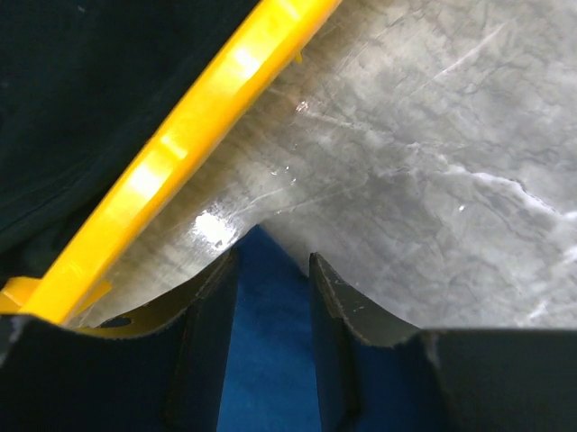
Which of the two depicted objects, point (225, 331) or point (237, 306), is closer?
point (225, 331)

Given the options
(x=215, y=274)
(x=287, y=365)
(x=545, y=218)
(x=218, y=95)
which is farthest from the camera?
(x=287, y=365)

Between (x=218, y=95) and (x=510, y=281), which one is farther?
(x=510, y=281)

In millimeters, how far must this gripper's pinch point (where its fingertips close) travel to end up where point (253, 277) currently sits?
16

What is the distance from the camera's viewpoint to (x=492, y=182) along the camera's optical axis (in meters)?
0.143

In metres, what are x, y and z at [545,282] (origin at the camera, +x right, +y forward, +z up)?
(0.112, 0.151, -0.028)

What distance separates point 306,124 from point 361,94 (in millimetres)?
25

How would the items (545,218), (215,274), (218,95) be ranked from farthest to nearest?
(545,218) → (215,274) → (218,95)

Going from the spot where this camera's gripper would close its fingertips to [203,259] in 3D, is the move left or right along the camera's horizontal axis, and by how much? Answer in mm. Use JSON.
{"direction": "left", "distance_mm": 32}

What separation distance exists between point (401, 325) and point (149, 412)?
0.175 ft

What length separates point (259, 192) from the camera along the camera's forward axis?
5.96 inches

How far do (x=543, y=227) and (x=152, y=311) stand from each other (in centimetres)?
15.3

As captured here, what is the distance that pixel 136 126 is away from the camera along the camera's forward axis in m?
0.086

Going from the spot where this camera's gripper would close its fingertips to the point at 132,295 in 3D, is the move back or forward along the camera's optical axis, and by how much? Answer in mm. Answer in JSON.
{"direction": "forward", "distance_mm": 19}

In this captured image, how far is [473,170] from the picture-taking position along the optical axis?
0.142m

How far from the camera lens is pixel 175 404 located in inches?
2.77

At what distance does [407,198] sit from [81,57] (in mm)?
123

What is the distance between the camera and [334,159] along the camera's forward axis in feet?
0.477

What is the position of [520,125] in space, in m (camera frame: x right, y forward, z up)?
(0.092, 0.137, 0.036)

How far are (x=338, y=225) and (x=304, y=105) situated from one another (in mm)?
52

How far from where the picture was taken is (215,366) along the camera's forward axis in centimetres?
10.6

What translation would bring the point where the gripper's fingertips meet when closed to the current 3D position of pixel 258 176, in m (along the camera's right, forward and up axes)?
(-0.006, 0.000, 0.035)

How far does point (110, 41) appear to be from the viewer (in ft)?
0.317

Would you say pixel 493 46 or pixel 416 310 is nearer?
pixel 493 46

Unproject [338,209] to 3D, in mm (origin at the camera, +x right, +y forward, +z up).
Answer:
(22, 150, 4)

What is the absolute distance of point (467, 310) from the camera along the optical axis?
0.156m

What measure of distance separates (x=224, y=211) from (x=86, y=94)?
0.235 ft
